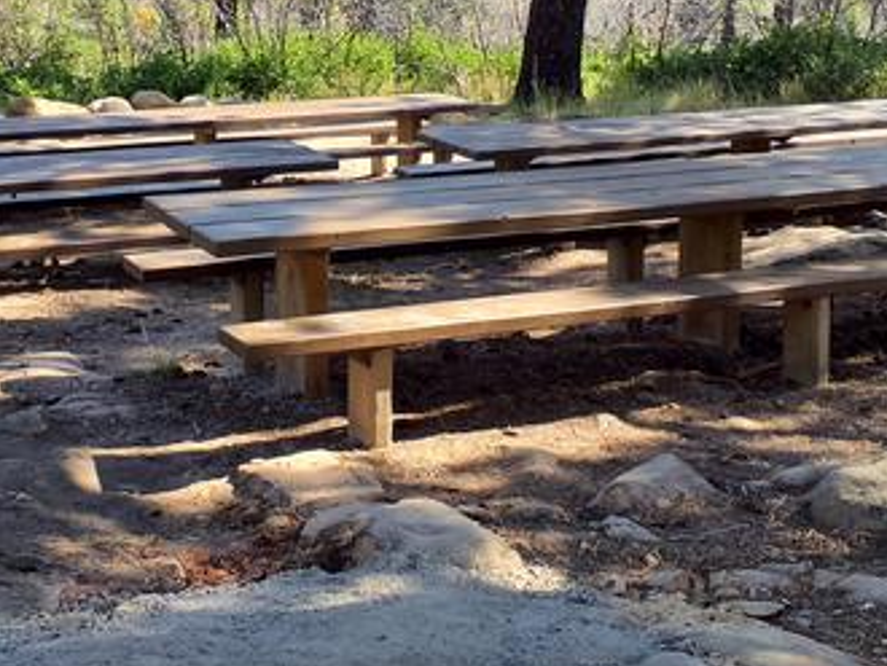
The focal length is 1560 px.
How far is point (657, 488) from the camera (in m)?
3.88
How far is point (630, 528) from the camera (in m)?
3.67
